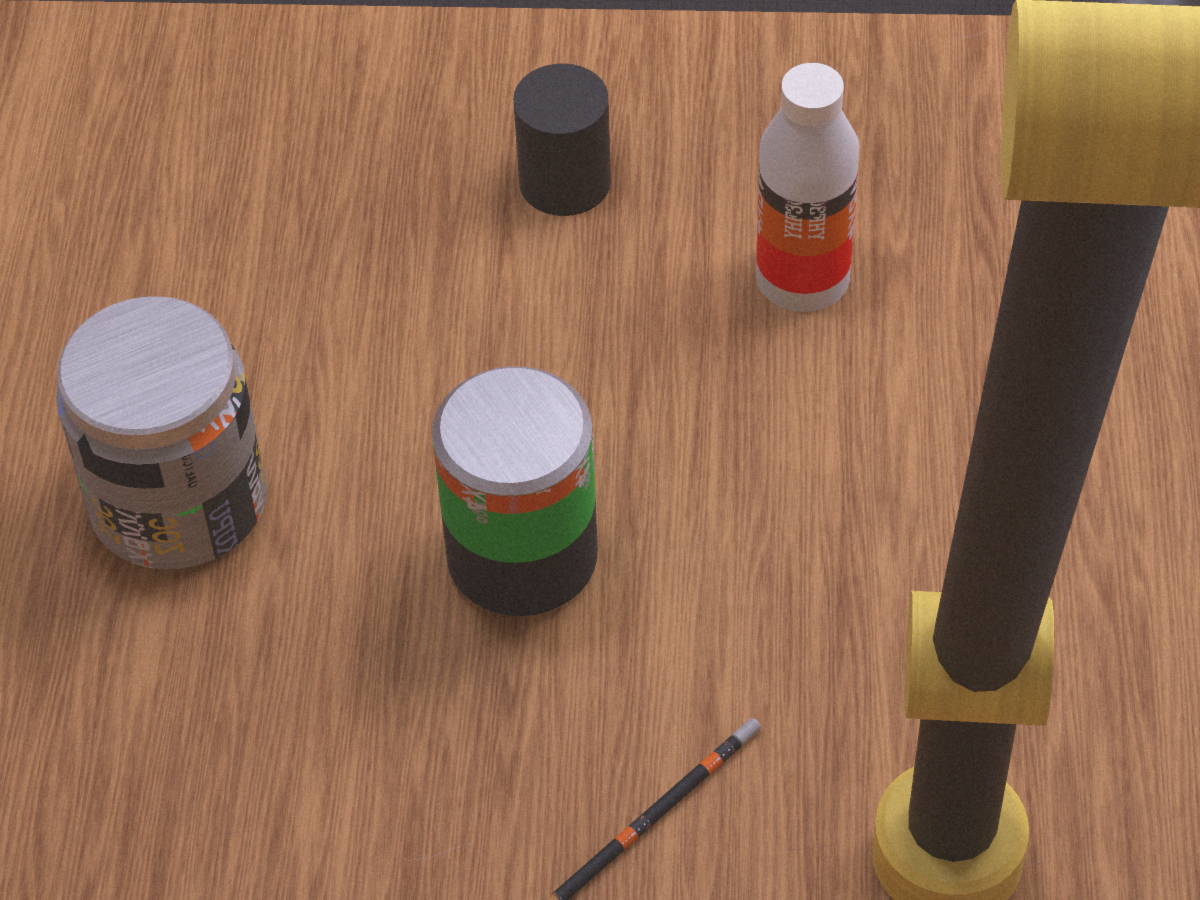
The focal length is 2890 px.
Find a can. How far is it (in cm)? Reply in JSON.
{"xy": [517, 490], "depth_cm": 131.2}
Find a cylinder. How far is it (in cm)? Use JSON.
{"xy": [562, 139], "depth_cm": 150.1}
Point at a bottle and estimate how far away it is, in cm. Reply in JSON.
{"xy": [807, 193], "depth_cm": 143.2}
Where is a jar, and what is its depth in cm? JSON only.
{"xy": [161, 432], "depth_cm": 133.2}
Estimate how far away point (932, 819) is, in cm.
125.5
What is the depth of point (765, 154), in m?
1.43
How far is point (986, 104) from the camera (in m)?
1.59
